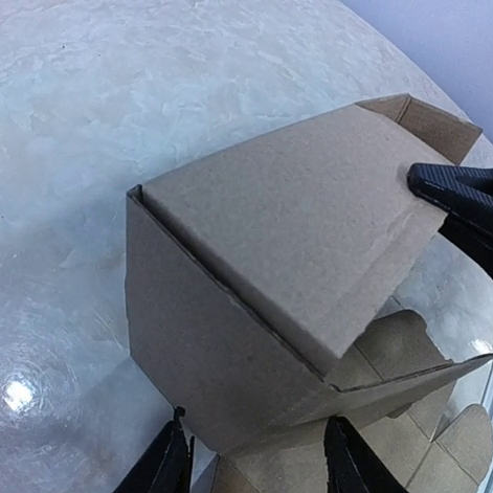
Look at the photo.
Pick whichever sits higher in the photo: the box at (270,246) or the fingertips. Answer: the box at (270,246)
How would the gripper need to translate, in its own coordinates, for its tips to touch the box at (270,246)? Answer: 3 mm right, 54 mm up, 8 mm forward
